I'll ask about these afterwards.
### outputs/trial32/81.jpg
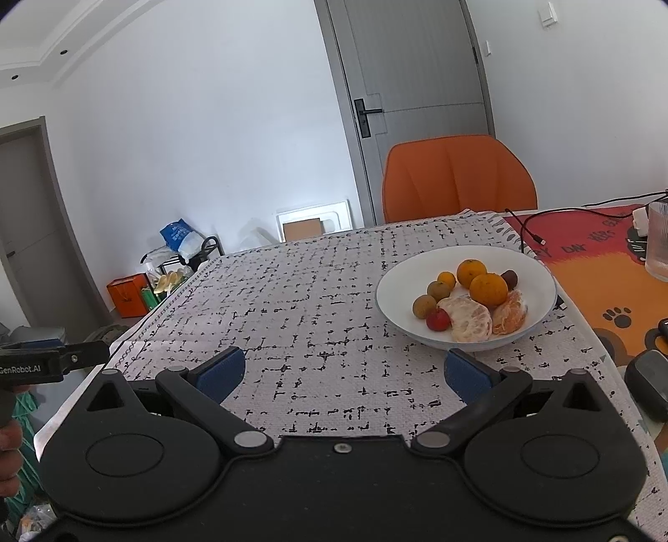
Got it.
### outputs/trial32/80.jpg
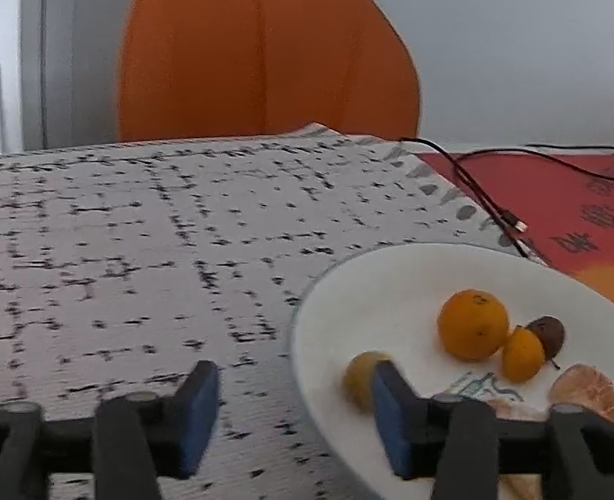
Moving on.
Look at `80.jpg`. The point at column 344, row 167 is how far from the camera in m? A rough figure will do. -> Approximately 0.47 m.
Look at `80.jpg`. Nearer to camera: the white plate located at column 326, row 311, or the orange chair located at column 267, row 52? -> The white plate.
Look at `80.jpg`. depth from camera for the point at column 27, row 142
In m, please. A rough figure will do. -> Approximately 1.49 m.
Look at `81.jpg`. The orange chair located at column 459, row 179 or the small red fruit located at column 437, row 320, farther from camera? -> The orange chair.
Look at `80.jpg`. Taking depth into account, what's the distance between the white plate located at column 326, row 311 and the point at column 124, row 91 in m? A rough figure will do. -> Approximately 0.46 m.
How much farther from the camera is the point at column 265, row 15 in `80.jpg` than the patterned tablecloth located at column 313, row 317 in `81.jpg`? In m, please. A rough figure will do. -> 0.35 m.
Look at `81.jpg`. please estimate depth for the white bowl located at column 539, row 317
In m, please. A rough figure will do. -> Approximately 0.25 m.
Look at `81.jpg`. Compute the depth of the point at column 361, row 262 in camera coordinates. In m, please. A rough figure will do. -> Approximately 0.51 m.
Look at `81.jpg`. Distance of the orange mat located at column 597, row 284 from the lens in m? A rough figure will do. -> Approximately 0.32 m.
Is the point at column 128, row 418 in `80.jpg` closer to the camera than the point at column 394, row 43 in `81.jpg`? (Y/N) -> Y.
